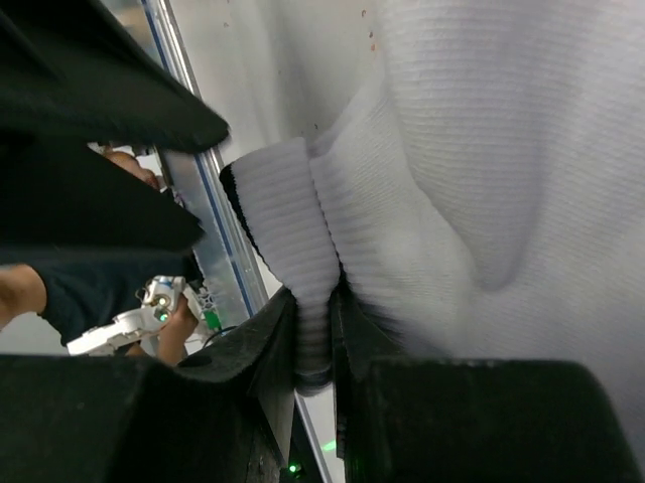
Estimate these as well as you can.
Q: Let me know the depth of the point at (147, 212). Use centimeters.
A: 13.1
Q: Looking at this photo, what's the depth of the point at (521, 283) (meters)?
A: 0.077
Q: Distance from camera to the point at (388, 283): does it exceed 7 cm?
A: yep
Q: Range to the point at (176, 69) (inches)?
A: 12.5
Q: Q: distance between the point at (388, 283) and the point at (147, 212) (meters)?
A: 0.082
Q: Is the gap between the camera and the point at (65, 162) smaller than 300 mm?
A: yep
